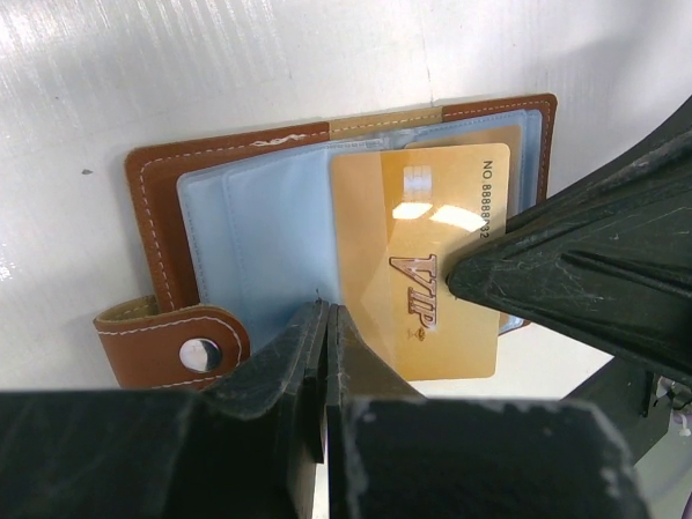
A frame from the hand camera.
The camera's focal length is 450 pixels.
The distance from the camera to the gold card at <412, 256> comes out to 14.8 cm.
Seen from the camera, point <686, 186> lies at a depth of 11.8 cm.
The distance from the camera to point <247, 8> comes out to 11.5 cm.
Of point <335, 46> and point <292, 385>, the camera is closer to point <292, 385>.
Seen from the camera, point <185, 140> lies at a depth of 11.7 cm.
